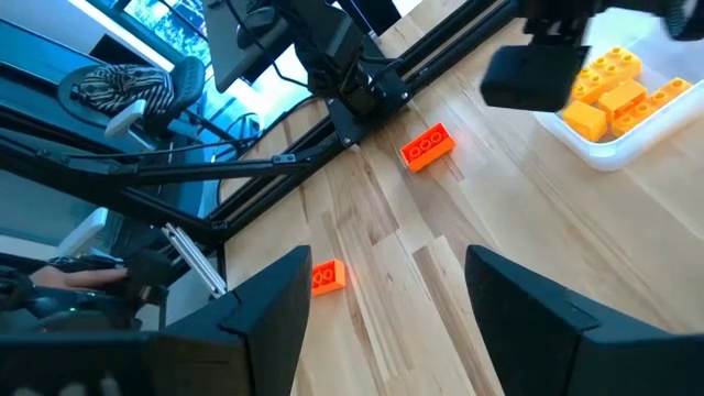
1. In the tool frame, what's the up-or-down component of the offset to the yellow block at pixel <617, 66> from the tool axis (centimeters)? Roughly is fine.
Up 6 centimetres
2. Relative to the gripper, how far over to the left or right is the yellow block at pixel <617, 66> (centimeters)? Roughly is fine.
Right 25 centimetres
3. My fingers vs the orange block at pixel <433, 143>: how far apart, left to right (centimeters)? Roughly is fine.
Right 8 centimetres
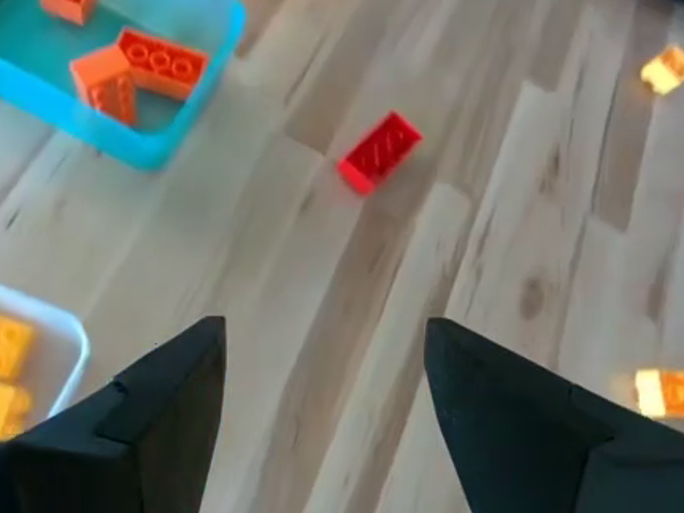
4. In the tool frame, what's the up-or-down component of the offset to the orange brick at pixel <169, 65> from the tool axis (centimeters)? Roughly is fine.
Up 6 centimetres
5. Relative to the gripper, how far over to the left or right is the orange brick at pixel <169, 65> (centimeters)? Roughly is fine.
Left 10 centimetres
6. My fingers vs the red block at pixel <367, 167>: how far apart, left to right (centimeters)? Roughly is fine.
Right 5 centimetres
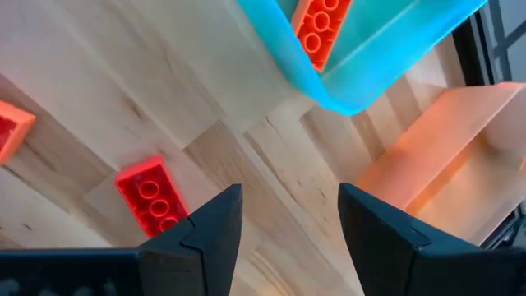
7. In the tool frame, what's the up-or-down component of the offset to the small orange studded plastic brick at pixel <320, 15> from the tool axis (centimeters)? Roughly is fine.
Up 8 centimetres
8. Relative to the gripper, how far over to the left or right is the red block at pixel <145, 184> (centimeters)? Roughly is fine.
Left 10 centimetres
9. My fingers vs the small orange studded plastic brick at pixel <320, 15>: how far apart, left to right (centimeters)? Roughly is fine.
Right 3 centimetres
